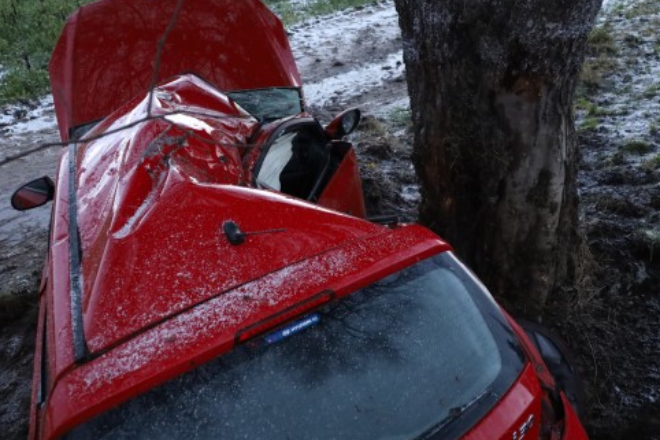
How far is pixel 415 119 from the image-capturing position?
365 centimetres

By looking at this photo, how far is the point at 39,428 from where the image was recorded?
91.0 inches

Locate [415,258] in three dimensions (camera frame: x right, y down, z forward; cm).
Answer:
(29, 13, 216)

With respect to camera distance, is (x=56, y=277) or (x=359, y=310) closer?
(x=359, y=310)

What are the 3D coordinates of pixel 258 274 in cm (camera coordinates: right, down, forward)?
(-25, 19, 213)

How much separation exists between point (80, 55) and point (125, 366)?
4018 mm

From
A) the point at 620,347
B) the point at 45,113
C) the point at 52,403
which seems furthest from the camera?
the point at 45,113

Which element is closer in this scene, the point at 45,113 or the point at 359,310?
the point at 359,310

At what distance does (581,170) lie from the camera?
5.53 meters

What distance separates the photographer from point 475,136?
3.38m

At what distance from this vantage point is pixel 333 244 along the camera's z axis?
2279 mm

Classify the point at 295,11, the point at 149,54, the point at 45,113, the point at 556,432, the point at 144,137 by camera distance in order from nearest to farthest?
the point at 556,432
the point at 144,137
the point at 149,54
the point at 45,113
the point at 295,11

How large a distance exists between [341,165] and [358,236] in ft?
5.14

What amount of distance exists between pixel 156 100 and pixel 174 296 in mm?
1978

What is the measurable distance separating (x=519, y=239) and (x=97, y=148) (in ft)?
8.07

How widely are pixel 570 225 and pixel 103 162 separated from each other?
8.82 ft

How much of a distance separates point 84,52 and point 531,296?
13.0ft

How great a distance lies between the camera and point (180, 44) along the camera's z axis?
527cm

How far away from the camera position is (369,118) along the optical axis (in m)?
7.16

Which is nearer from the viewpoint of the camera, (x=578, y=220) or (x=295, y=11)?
(x=578, y=220)

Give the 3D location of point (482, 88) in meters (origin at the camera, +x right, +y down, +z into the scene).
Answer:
(0.80, -0.69, 3.25)

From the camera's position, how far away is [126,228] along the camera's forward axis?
2479 millimetres

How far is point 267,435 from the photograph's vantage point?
1.80 metres
